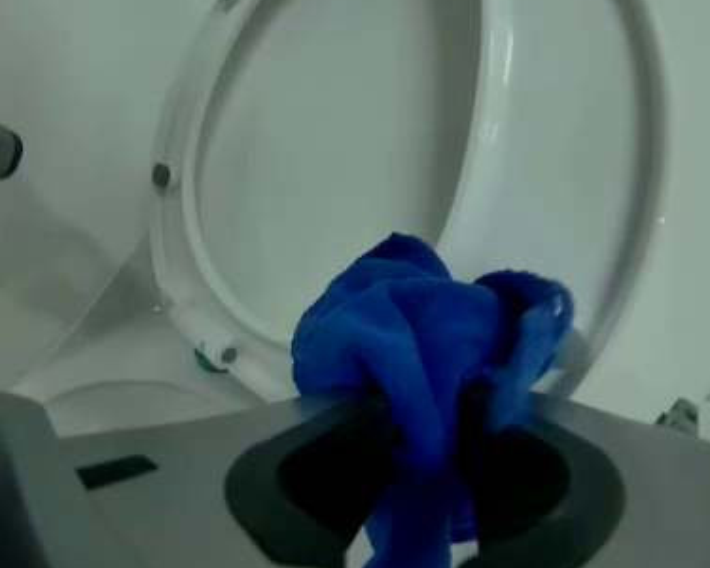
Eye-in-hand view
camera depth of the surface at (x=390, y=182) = 153 millimetres
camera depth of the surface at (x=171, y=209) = 280 millimetres
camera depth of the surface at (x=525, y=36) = 92 millimetres
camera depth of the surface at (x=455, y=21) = 113 millimetres
